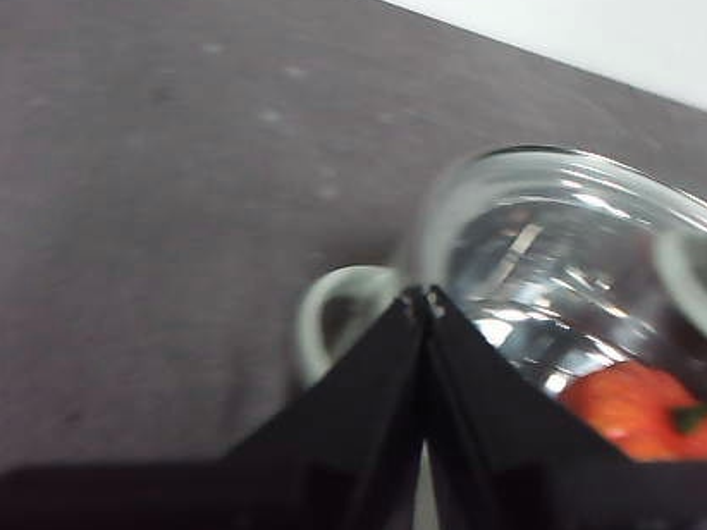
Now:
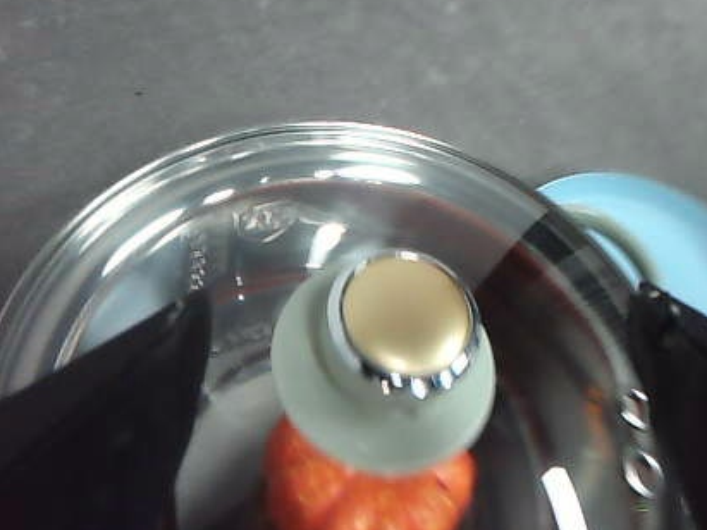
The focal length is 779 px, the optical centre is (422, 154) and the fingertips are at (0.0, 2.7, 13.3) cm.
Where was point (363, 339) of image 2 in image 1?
out of view
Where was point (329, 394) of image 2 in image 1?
[706, 293]
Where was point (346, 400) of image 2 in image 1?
out of view
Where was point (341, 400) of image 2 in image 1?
out of view
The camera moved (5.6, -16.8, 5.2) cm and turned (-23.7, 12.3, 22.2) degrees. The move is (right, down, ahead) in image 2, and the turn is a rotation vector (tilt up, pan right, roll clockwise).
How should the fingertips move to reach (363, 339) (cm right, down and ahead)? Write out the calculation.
Same point in image 1: out of view, so can't triangulate
Estimated depth ≈ 22.0 cm
Right of the camera = (x - centre x) × depth / focal length = (363 - 422) × 22.0 / 779 = -1.7 cm
Down from the camera = (y - centre y) × depth / focal length = (339 - 154) × 22.0 / 779 = 5.2 cm
Offset = (right, down, depth) - fingertips = (-1.7, 5.2, 22.0) - (0.0, 2.7, 13.3) = (-1.7, 2.5, 8.7) cm
Between the fingers? no
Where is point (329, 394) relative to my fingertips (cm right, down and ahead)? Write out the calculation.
Same point in image 1: (706, 293)
Lens distortion: small
Corrected for the turn = (706, 293) rotated by (23.7, -12.3, -22.2) degrees = (505, -111)
Parallax in y = -111 - 394 = -505 px
Pixels from centre = -111 - 154 = -265 px
Depth = (focal length × move down - pixels from centre × move ahead) / parallax = (779 × (-16.8) - (-265) × 5.2) / (-505) = (-13087.2 - (-1378)) / (-505) = -11709.2 / (-505) = 23.2 cm
Right of the camera = (x - centre x) × depth / focal length = (329 - 422) × 23.2 / 779 = -2.8 cm
Down from the camera = (y - centre y) × depth / focal length = (394 - 154) × 23.2 / 779 = 7.1 cm
Offset = (right, down, depth) - fingertips = (-2.8, 7.1, 23.2) - (0.0, 2.7, 13.3) = (-2.8, 4.4, 9.9) cm
Between the fingers? no
